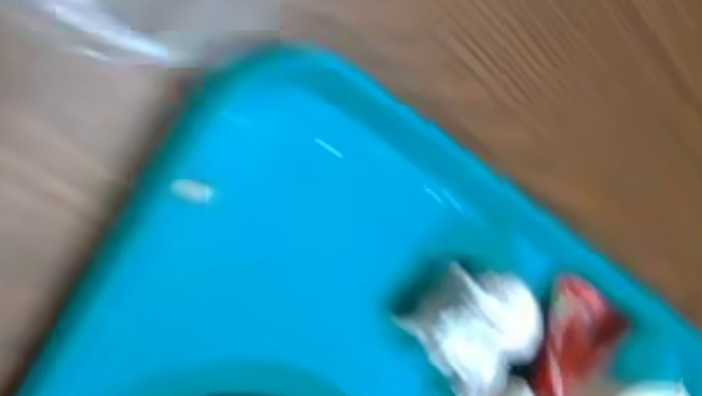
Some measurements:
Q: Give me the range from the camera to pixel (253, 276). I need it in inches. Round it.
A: 12
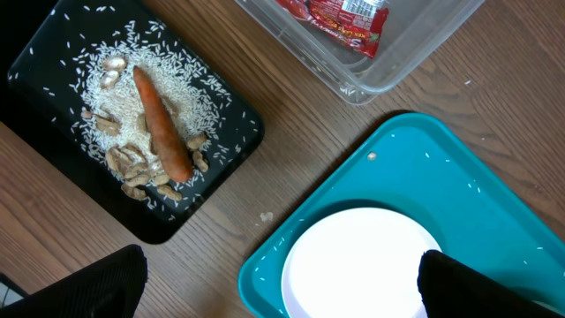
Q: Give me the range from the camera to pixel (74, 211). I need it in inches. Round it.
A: 14
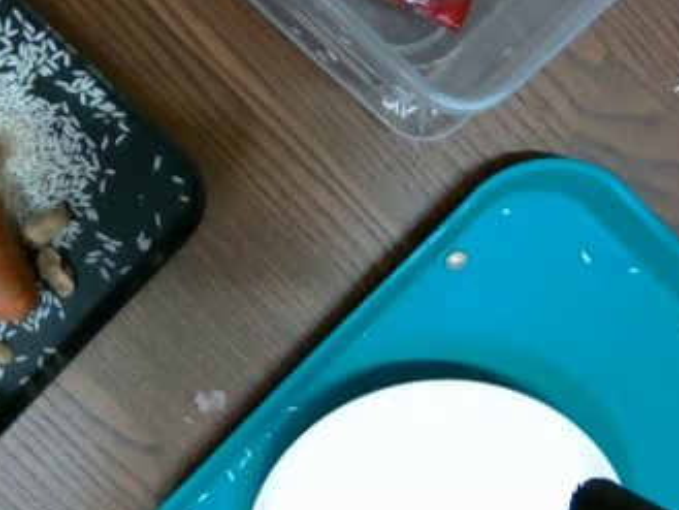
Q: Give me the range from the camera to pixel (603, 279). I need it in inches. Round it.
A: 13
